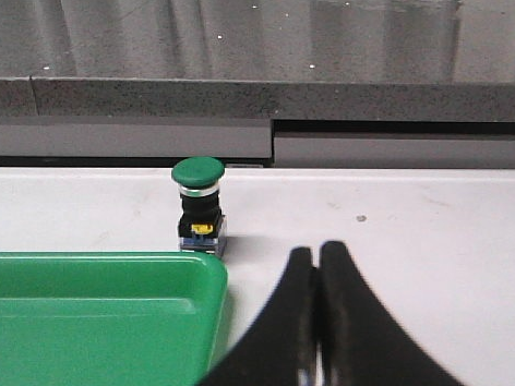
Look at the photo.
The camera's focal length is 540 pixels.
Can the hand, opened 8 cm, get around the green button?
yes
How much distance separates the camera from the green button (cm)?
39.4 cm
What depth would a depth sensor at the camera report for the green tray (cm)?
35.7 cm
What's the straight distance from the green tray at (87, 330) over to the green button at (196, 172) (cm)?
12.5 cm
